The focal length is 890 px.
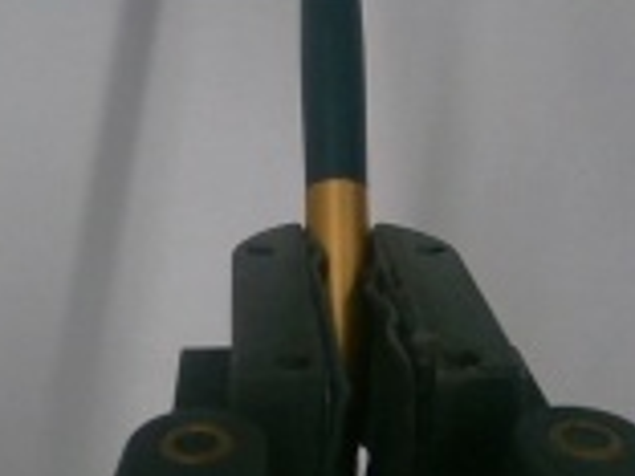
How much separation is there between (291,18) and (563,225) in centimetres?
7.6

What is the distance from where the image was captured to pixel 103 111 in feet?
0.64

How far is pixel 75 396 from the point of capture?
191 mm

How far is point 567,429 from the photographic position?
0.233 ft

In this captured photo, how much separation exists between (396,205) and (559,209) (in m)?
0.04

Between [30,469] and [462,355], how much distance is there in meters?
0.14

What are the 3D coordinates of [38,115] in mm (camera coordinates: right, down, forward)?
(-62, -27, 193)

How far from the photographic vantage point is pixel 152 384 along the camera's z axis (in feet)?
0.63

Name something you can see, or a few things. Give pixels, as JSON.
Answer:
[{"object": "gold band", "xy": [335, 217]}]

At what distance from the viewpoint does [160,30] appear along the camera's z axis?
196 millimetres

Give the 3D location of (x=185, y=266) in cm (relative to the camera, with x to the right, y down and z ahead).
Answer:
(-2.9, 0.6, 19.4)

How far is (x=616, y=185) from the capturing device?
0.20 meters

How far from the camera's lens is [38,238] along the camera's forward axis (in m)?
0.19

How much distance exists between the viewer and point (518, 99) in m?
0.20

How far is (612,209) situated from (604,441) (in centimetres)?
13.9
